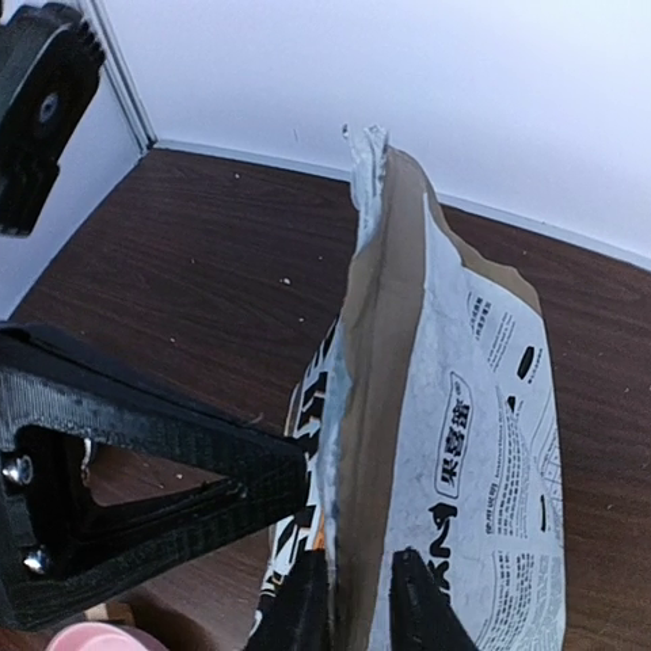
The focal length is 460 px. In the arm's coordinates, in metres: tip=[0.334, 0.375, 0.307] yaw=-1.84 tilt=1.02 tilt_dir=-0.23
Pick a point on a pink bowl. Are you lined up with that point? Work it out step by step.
Pink bowl: pixel (96, 631)
Spot straight below the gripper: (385, 592)
Offset right in the image ≈ -0.238 m
Offset up in the image ≈ -0.057 m
Image right, in the arm's axes = (cos(yaw), sin(yaw)) = (cos(-1.84), sin(-1.84)) = (-0.266, -0.964)
Image up, in the arm's axes = (-sin(yaw), cos(yaw)) = (0.964, -0.266)
Move = offset right * image right + offset up * image up = -0.238 * (-0.266, -0.964) + (-0.057) * (0.964, -0.266) = (0.008, 0.245) m
New position = tip + move = (0.334, 0.375) + (0.008, 0.245) = (0.342, 0.620) m
Length of the move = sqrt(0.008^2 + 0.245^2) = 0.245 m
Lined up (within 0.02 m)? 0.245 >= 0.02, so no
